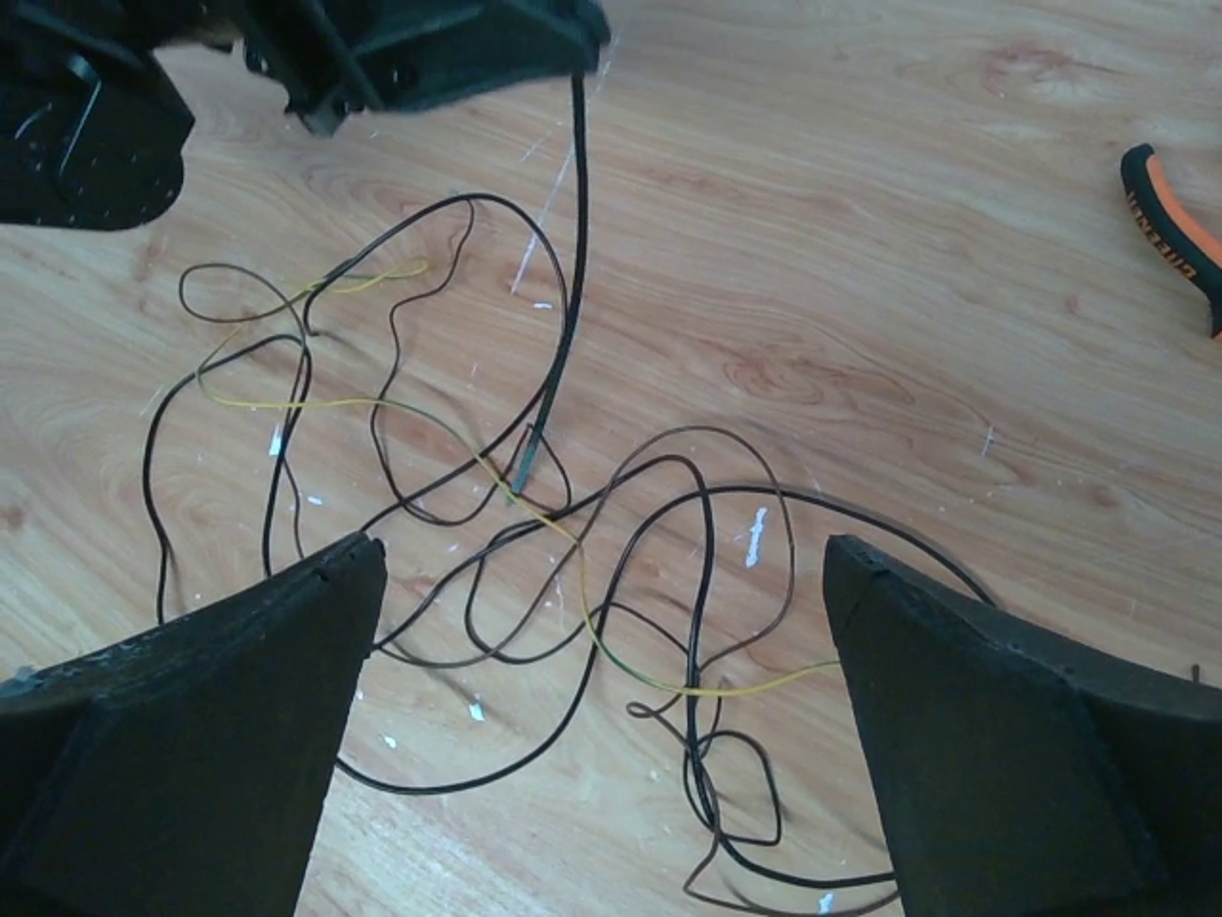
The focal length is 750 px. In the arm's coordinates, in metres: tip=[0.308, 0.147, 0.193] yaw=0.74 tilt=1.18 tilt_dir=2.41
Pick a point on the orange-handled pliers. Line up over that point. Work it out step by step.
Orange-handled pliers: at (1180, 239)
Going straight down, the gripper lands at: (691, 623)
Offset right in the picture: about 0.203 m
Offset up in the picture: about 0.144 m
Picture right, in the arm's axes = (cos(yaw), sin(yaw)) = (cos(0.74), sin(0.74)) = (0.738, 0.674)
Picture up, in the arm's axes = (-sin(yaw), cos(yaw)) = (-0.674, 0.738)
Move = offset right * picture right + offset up * picture up = 0.203 * (0.738, 0.674) + 0.144 * (-0.674, 0.738) = (0.053, 0.243) m
New position = tip + move = (0.308, 0.147) + (0.053, 0.243) = (0.361, 0.390) m
Length of the move = sqrt(0.053^2 + 0.243^2) = 0.249 m
Lined up to begin with (within 0.02 m)? 0.249 >= 0.02, so no
